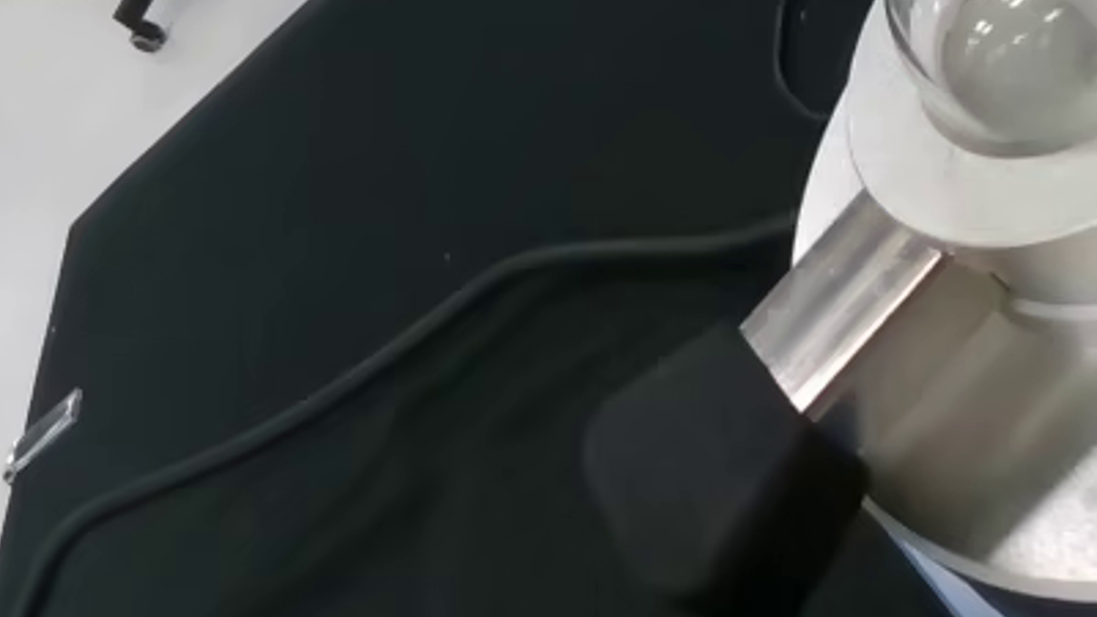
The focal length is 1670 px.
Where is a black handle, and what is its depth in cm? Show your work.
Position in the image: (730, 503)
Endpoints: (638, 571), (800, 415)
Span in the image = sqrt((800 - 638)**2 + (571 - 415)**2) = 225 px
Physical span ~ 2.9 cm
Depth = focal length * physical span / span in the image = 1670 * 2.9 / 225 = 21.5 cm
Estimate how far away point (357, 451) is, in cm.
49.9
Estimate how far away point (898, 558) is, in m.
0.343
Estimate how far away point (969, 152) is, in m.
0.217
